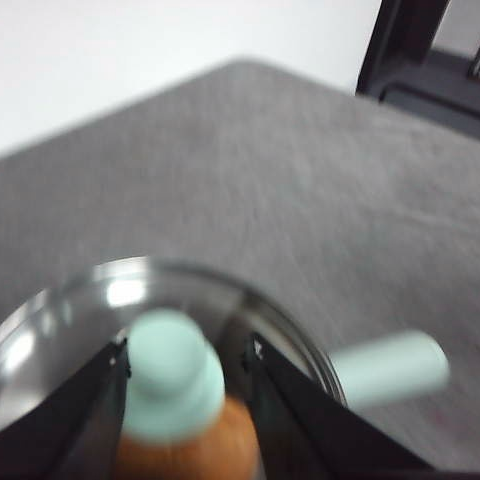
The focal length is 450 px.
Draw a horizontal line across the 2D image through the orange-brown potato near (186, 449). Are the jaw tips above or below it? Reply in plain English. The jaw tips appear above the orange-brown potato near (186, 449) in the 2D image.
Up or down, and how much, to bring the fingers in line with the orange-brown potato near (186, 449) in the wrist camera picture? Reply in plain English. The tool-frame vertical offset from the gripper line to the orange-brown potato near (186, 449) comes out to 6.5 centimeters down.
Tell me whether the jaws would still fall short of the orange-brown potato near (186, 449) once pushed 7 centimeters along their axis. No.
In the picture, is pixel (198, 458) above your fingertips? No.
